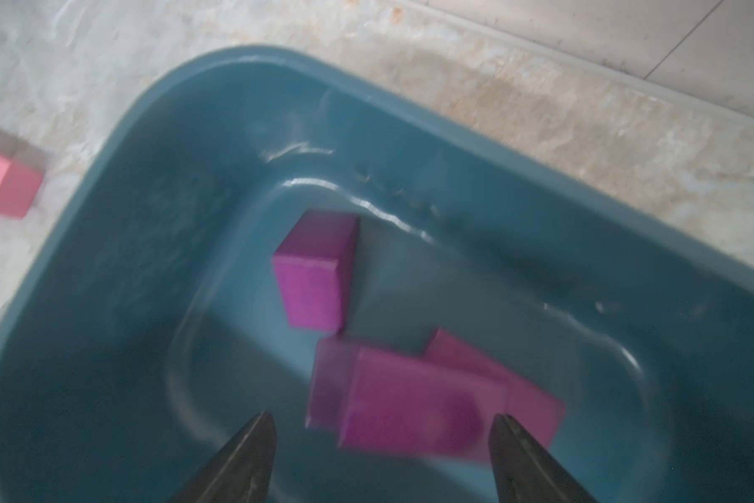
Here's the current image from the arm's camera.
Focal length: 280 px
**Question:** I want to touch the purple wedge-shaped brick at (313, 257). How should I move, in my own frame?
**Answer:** left by 3.1 cm, up by 3.5 cm, forward by 4.4 cm

